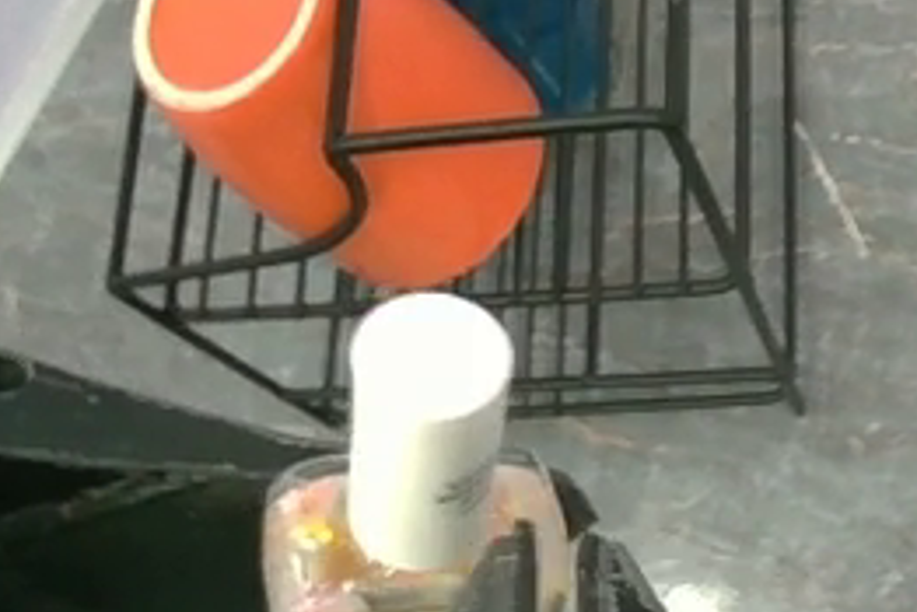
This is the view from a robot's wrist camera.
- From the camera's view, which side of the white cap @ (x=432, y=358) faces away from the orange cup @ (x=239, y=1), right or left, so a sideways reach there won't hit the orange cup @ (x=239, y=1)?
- Right.
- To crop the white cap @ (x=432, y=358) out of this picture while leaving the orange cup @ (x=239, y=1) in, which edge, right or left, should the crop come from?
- Right.
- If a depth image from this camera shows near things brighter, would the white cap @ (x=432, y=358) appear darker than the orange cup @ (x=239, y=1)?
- No.
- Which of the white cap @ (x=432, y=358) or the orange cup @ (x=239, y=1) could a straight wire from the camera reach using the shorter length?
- The white cap.
